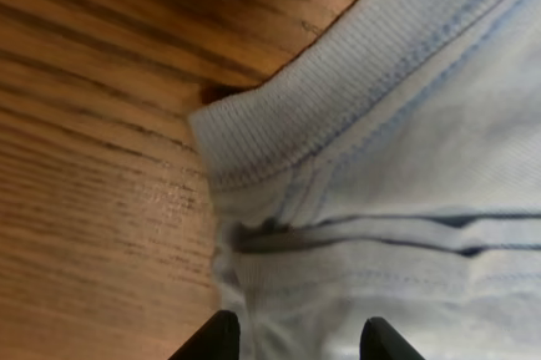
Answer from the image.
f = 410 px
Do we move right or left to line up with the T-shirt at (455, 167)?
right
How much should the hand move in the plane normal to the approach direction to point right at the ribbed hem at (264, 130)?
left 0.8 cm / up 4.4 cm
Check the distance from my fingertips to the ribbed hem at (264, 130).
4.8 cm
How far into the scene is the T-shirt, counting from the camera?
9.8 cm
